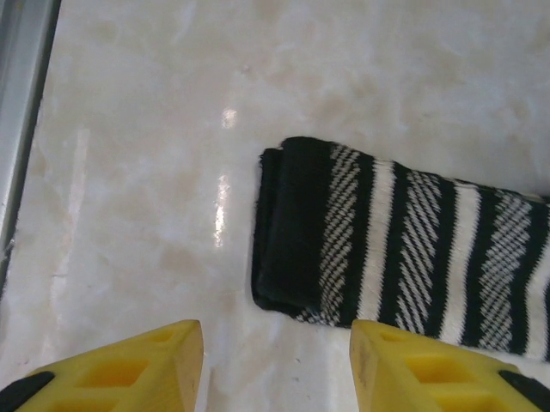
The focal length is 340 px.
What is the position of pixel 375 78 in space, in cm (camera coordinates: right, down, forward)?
(5.7, -7.5, 19.1)

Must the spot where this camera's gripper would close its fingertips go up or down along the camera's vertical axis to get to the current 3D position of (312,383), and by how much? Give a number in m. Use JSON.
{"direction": "down", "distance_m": 0.044}

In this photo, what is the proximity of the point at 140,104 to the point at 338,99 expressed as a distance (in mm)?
101

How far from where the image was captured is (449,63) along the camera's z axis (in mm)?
205

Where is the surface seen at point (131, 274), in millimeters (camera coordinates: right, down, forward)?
(-62, 28, 146)

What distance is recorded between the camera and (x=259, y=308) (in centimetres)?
15.5

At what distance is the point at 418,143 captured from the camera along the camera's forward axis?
18.9 cm

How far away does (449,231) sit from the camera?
0.167 meters

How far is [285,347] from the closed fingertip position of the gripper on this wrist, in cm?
6.7

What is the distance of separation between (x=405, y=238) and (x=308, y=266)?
52mm

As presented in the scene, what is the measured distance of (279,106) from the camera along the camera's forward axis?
174 mm

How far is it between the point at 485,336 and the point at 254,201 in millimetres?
130

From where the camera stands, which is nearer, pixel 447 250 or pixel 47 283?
pixel 47 283

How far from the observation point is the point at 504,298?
170mm

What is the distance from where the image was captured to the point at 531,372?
0.179 metres

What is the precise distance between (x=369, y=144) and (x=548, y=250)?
0.107 meters

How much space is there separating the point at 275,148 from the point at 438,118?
0.101 m

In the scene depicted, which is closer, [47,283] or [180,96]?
[47,283]

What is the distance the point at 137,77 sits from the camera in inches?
6.33

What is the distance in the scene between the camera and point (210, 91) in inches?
6.60

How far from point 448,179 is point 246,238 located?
0.110 m

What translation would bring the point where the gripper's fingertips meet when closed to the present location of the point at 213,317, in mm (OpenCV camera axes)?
(-28, 12, 57)

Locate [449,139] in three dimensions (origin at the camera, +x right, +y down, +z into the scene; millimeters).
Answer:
(101, -41, 195)

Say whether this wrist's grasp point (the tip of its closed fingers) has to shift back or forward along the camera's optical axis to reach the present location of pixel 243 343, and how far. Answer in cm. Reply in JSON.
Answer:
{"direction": "forward", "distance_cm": 5.7}
